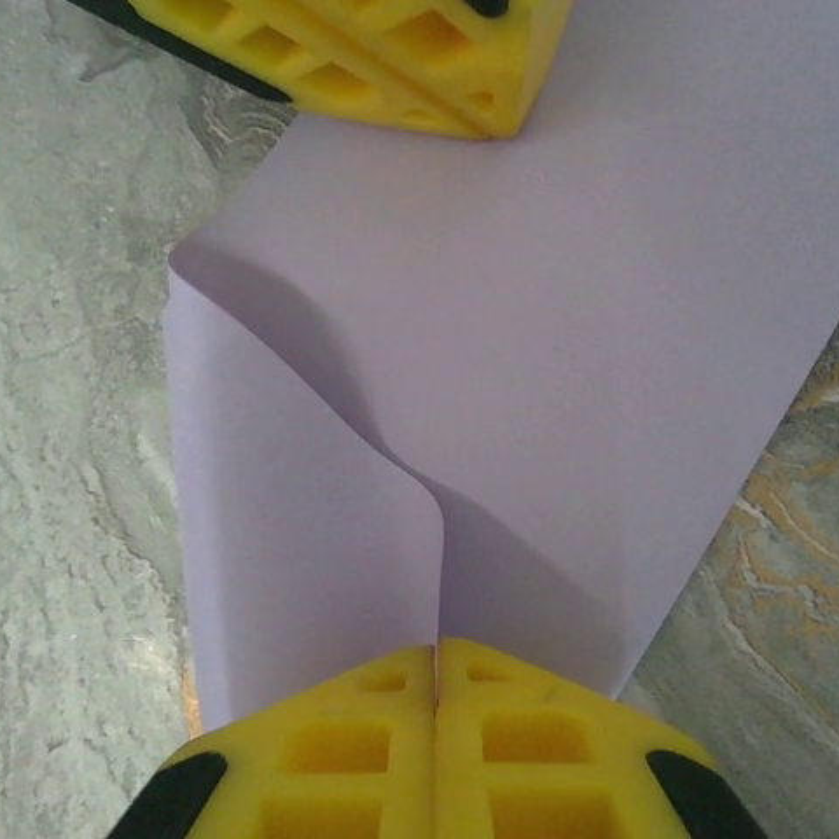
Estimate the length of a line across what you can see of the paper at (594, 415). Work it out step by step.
Real span ≈ 10.2 cm
Opposite edges: (563, 42), (617, 687)
Span in pixels = √((617 − 563)² + (687 − 42)²) = 647 px
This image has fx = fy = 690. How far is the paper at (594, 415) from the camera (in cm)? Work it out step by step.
Distance = focal length × real span ÷ span in pixels = 690 × 10.2 ÷ 647 = 10.9 cm
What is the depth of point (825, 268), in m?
0.099
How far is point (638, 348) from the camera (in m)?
0.101
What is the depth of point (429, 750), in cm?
6.4
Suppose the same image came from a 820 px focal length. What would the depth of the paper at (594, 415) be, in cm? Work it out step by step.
Distance = focal length × real span ÷ span in pixels = 820 × 10.2 ÷ 647 = 12.9 cm
